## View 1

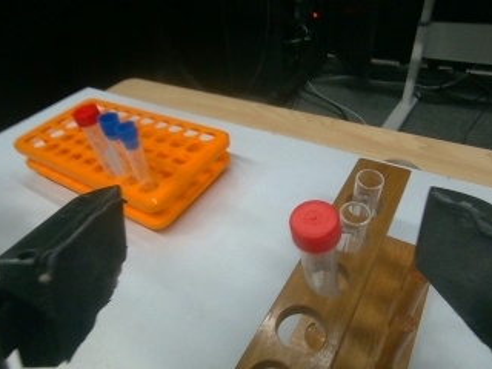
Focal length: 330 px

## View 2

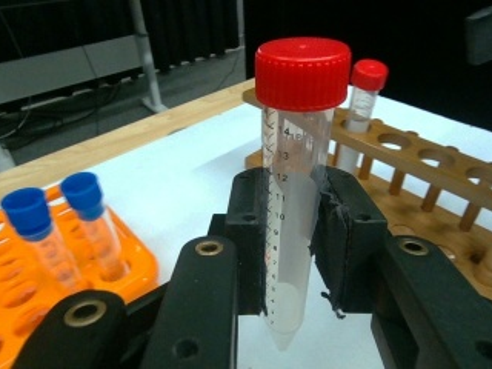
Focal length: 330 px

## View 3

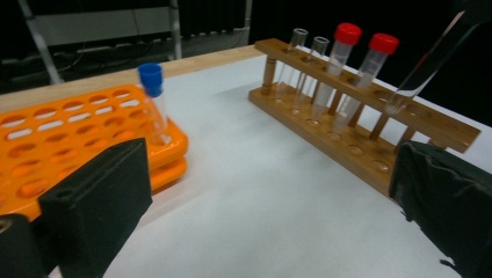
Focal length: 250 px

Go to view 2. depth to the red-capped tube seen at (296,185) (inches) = 2.9
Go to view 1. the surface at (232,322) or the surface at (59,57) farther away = surface at (59,57)
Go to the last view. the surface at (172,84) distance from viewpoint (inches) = 15.1
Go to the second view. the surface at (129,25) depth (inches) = 76.8
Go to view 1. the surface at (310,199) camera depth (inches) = 13.2
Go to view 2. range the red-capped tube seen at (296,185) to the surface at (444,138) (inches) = 15.5
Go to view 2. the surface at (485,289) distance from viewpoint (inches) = 8.4
